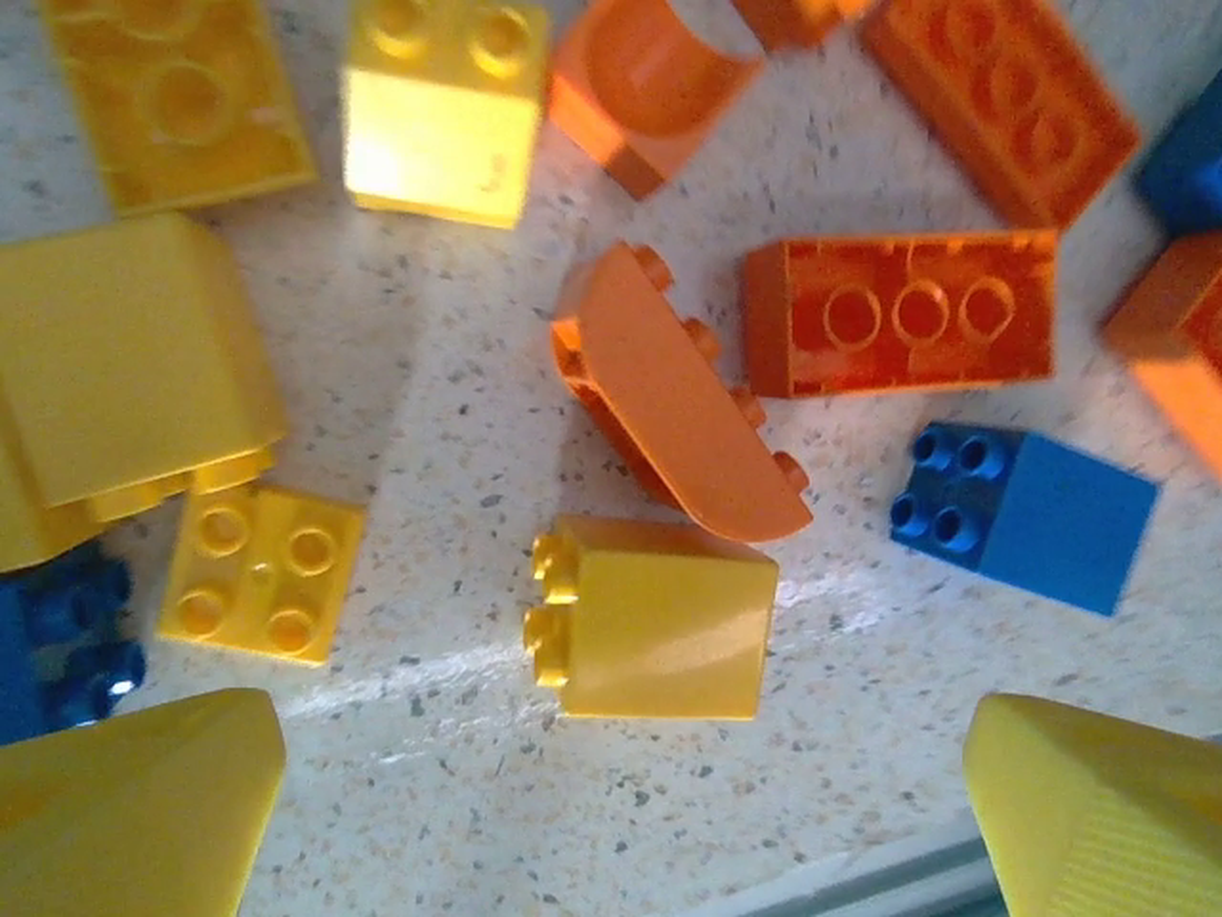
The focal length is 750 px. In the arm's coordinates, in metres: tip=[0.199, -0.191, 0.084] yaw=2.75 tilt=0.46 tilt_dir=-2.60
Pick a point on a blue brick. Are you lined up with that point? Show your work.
Blue brick: at (1022, 518)
Where the gripper would land: (552, 618)
Gap right in the picture ≈ 0.097 m
Gap up in the picture ≈ 0.014 m
Picture right, in the arm's axes = (cos(yaw), sin(yaw)) = (cos(2.75), sin(2.75)) = (-0.924, 0.382)
Picture up, in the arm's axes = (-sin(yaw), cos(yaw)) = (-0.382, -0.924)
Move = gap right * picture right + gap up * picture up = 0.097 * (-0.924, 0.382) + 0.014 * (-0.382, -0.924) = (-0.095, 0.024) m
Goal = tip + move = (0.199, -0.191) + (-0.095, 0.024) = (0.104, -0.167) m
Length of the move = sqrt((-0.095)^2 + 0.024^2) = 0.098 m
Lined up (within 0.02 m)? 0.098 >= 0.02, so no
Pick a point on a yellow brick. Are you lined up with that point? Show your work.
Yellow brick: at (659, 616)
Where the gripper would land: (552, 618)
Gap right in the picture ≈ 0.019 m
Gap up in the picture ≈ 0.000 m
Picture right, in the arm's axes = (cos(yaw), sin(yaw)) = (cos(2.75), sin(2.75)) = (-0.924, 0.382)
Picture up, in the arm's axes = (-sin(yaw), cos(yaw)) = (-0.382, -0.924)
Move = gap right * picture right + gap up * picture up = 0.019 * (-0.924, 0.382) + 0.000 * (-0.382, -0.924) = (-0.018, 0.007) m
Goal = tip + move = (0.199, -0.191) + (-0.018, 0.007) = (0.181, -0.184) m
Length of the move = sqrt((-0.018)^2 + 0.007^2) = 0.019 m
Lined up (within 0.02 m)? 0.019 < 0.02, so yes
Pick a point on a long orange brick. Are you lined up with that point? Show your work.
Long orange brick: at (898, 312)
Where the gripper would land: (552, 618)
Gap right in the picture ≈ 0.074 m
Gap up in the picture ≈ 0.057 m
Picture right, in the arm's axes = (cos(yaw), sin(yaw)) = (cos(2.75), sin(2.75)) = (-0.924, 0.382)
Picture up, in the arm's axes = (-sin(yaw), cos(yaw)) = (-0.382, -0.924)
Move = gap right * picture right + gap up * picture up = 0.074 * (-0.924, 0.382) + 0.057 * (-0.382, -0.924) = (-0.090, -0.024) m
Goal = tip + move = (0.199, -0.191) + (-0.090, -0.024) = (0.109, -0.215) m
Length of the move = sqrt((-0.090)^2 + (-0.024)^2) = 0.093 m
Lined up (within 0.02 m)? 0.093 >= 0.02, so no
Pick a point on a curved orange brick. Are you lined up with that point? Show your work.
Curved orange brick: at (669, 392)
Where the gripper would land: (552, 618)
Gap right in the picture ≈ 0.021 m
Gap up in the picture ≈ 0.041 m
Picture right, in the arm's axes = (cos(yaw), sin(yaw)) = (cos(2.75), sin(2.75)) = (-0.924, 0.382)
Picture up, in the arm's axes = (-sin(yaw), cos(yaw)) = (-0.382, -0.924)
Move = gap right * picture right + gap up * picture up = 0.021 * (-0.924, 0.382) + 0.041 * (-0.382, -0.924) = (-0.035, -0.030) m
Goal = tip + move = (0.199, -0.191) + (-0.035, -0.030) = (0.164, -0.221) m
Length of the move = sqrt((-0.035)^2 + (-0.030)^2) = 0.046 m
Lined up (within 0.02 m)? 0.046 >= 0.02, so no
